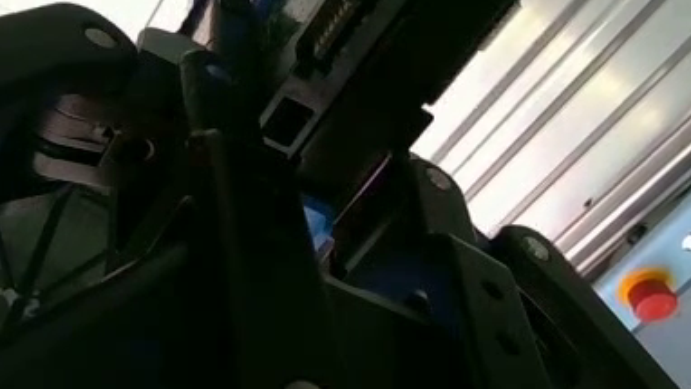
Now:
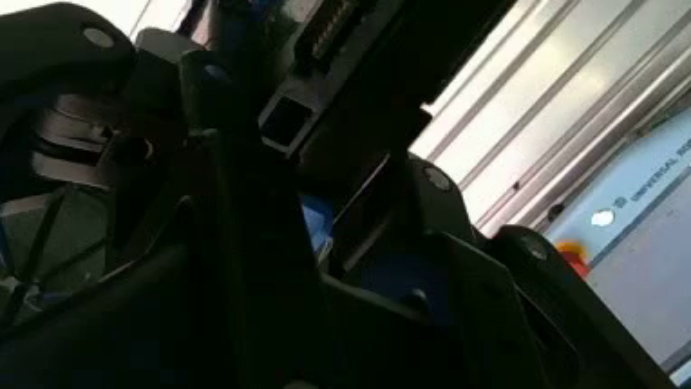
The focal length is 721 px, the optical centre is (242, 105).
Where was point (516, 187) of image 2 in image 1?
[588, 204]
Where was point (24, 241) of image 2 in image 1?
[23, 249]
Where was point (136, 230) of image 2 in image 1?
on the gripper
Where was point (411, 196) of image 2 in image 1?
on the gripper
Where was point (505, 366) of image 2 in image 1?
on the gripper
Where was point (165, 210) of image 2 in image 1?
on the gripper
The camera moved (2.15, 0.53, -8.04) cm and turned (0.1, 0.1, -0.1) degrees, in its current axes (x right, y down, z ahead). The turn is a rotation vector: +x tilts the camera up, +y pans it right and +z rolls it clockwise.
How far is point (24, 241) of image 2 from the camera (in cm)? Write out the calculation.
Same point in image 1: (23, 249)
Lens distortion: small
Corrected for the turn = (23, 249) rotated by (-0.1, -0.1, 0.1) degrees = (21, 250)
Disparity in y = 250 - 241 = 9 px, too small to triangulate
Estimated depth ≈ 159.5 cm
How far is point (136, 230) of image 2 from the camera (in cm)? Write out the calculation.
Same point in image 1: it moves with the camera, so can't triangulate
Estimated depth ≈ 10.5 cm
